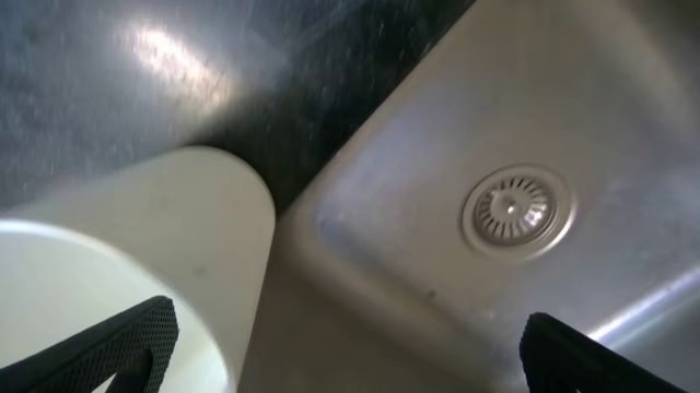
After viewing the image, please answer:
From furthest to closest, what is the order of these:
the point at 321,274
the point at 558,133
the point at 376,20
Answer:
the point at 321,274 > the point at 558,133 > the point at 376,20

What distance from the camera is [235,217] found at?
116mm

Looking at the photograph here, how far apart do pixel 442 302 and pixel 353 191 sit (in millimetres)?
82

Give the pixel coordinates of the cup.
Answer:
(143, 240)

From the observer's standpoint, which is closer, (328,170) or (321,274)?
(328,170)

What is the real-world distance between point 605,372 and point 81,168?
194 mm

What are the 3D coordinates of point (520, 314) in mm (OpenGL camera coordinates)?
(96, -64, -198)

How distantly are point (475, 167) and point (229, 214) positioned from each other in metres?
0.106

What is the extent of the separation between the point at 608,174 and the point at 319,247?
13.8cm

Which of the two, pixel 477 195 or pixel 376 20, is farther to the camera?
pixel 477 195

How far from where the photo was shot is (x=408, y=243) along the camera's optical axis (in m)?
0.176

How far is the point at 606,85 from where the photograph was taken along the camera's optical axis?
0.474ft

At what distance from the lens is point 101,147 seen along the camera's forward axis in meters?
0.152

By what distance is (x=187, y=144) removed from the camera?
151 mm

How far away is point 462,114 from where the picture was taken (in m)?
0.148

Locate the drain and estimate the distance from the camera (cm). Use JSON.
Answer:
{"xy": [516, 211], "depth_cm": 16.9}

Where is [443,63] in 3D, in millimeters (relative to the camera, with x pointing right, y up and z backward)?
(37, 53, -139)

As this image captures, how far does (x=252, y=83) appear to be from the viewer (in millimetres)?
140

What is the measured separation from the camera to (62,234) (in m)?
0.069
